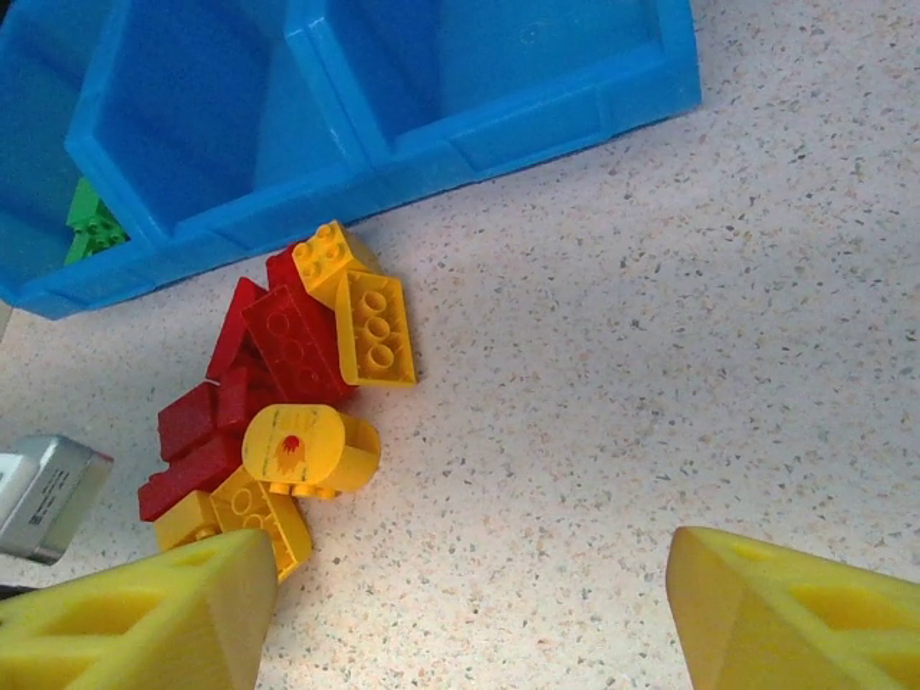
1. Are both of these false from the camera's view: 'the red lego seen at column 203, row 470 is right of the gripper' and 'the gripper is left of the red lego seen at column 203, row 470'?
yes
2. If the image centre were the origin and the x-axis pointed left, would the red lego seen at column 203, row 470's x value be negative or positive?
positive
3. After spinning the image half a turn, is the blue tray seen at column 237, row 122 on the left-hand side?
no
4. To slide the blue tray seen at column 237, row 122 toward the centre of the photo, which side of it should you push on, right or left?
left
